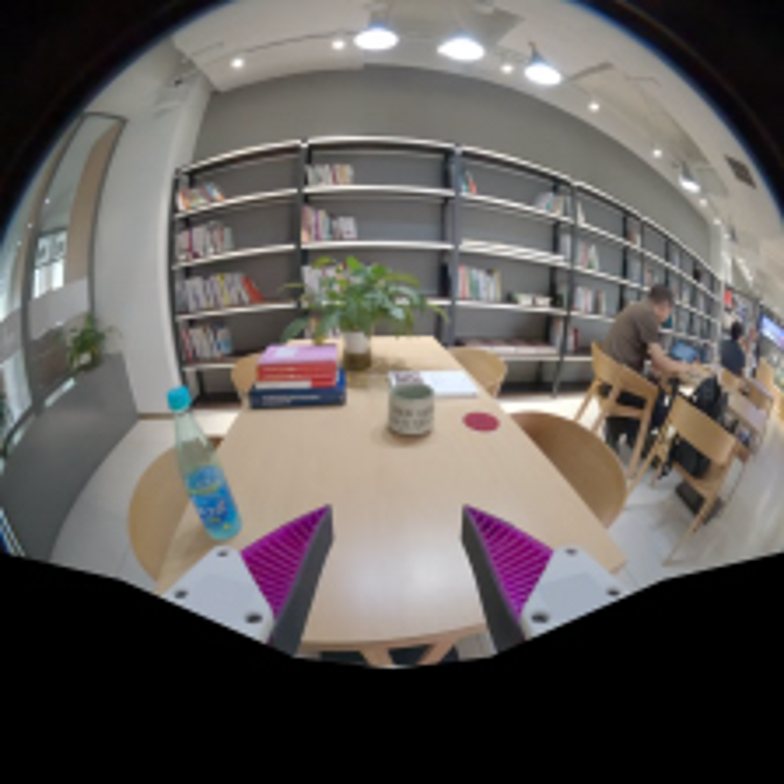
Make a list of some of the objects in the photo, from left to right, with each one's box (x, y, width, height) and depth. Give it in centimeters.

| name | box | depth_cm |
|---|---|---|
| blue plastic bottle | [168, 385, 74, 154] | 32.4 |
| stacked book | [175, 273, 87, 39] | 196.0 |
| stacked book | [175, 182, 49, 28] | 160.4 |
| stacked book | [178, 322, 53, 38] | 212.2 |
| stacked book | [178, 220, 56, 42] | 175.9 |
| stacked book | [248, 343, 98, 67] | 74.0 |
| stacked book | [301, 206, 56, 36] | 186.6 |
| white ceramic mug | [388, 385, 46, 49] | 61.4 |
| open white book | [388, 371, 88, 28] | 88.3 |
| wooden chair | [452, 346, 56, 50] | 127.3 |
| stacked book | [458, 266, 42, 35] | 218.8 |
| red round coaster | [462, 413, 38, 17] | 71.0 |
| wooden chair | [511, 413, 115, 112] | 68.2 |

